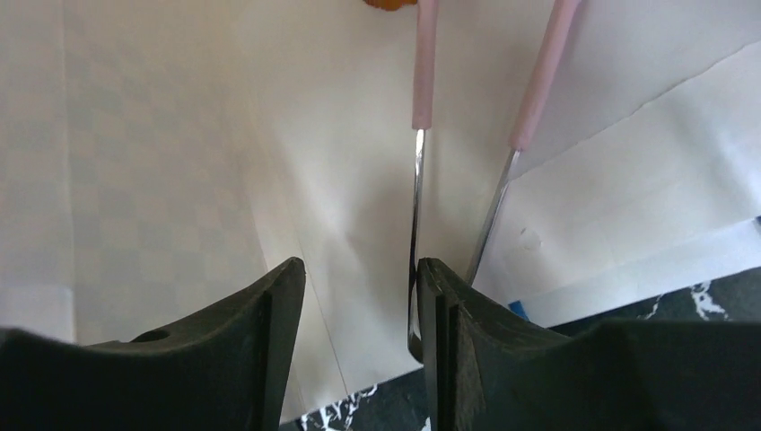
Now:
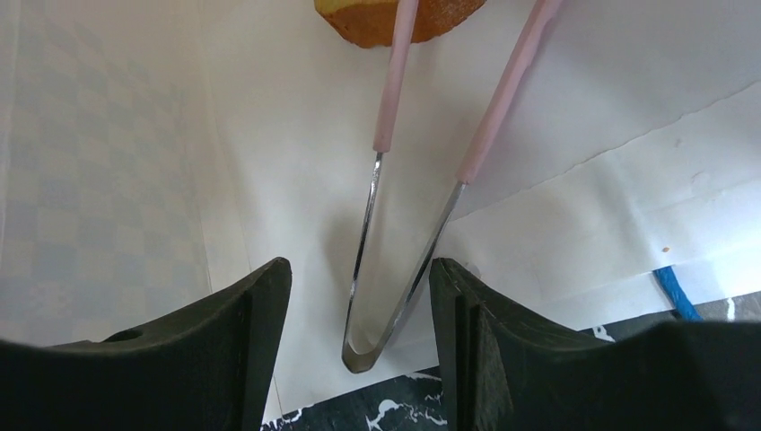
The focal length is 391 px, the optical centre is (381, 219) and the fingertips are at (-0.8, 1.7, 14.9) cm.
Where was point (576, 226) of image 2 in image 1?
[651, 175]
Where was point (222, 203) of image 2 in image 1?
[269, 191]
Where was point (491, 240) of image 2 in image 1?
[550, 201]
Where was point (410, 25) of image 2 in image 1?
out of view
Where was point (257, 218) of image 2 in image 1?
[303, 202]
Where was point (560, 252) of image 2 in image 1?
[633, 207]
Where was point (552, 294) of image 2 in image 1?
[626, 256]
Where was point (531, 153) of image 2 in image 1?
[594, 95]
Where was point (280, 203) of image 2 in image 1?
[325, 184]
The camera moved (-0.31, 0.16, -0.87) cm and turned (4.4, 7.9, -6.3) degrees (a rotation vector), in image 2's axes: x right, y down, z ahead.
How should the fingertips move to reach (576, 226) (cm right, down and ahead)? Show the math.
Same point in image 1: (651, 175)
Lens distortion: small
Corrected for the turn = (651, 175) rotated by (-4.4, -7.9, 6.3) degrees = (579, 232)
Shift in y = 232 - 226 = 6 px, too small to triangulate
Depth: about 13.0 cm
Right of the camera = (x - centre x) * depth / focal length = (576 - 381) * 13.0 / 391 = 6.5 cm
Down from the camera = (y - centre y) * depth / focal length = (226 - 219) * 13.0 / 391 = 0.2 cm
Offset = (right, down, depth) - fingertips = (6.5, 0.2, 13.0) - (-0.8, 1.7, 14.9) = (7.3, -1.5, -1.9) cm
Between the fingers? no
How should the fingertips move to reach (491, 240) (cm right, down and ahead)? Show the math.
Same point in image 1: (550, 201)
Lens distortion: small
Corrected for the turn = (550, 201) rotated by (-4.4, -7.9, 6.3) degrees = (489, 246)
Shift in y = 246 - 240 = 6 px, too small to triangulate
Depth: about 14.4 cm
Right of the camera = (x - centre x) * depth / focal length = (491 - 381) * 14.4 / 391 = 4.1 cm
Down from the camera = (y - centre y) * depth / focal length = (240 - 219) * 14.4 / 391 = 0.8 cm
Offset = (right, down, depth) - fingertips = (4.1, 0.8, 14.4) - (-0.8, 1.7, 14.9) = (4.9, -0.9, -0.5) cm
Between the fingers? maybe
